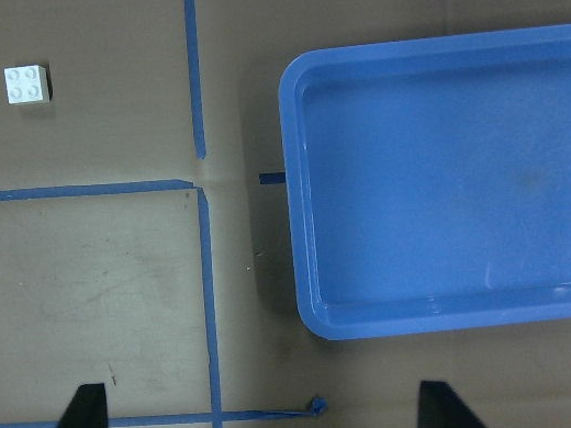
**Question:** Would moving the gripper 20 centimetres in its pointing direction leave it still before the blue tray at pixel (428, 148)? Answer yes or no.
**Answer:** yes

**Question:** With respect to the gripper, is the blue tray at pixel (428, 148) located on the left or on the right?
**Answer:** right

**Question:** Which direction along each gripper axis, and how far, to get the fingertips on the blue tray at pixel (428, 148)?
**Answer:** right 17.8 centimetres / up 7.4 centimetres / forward 33.7 centimetres

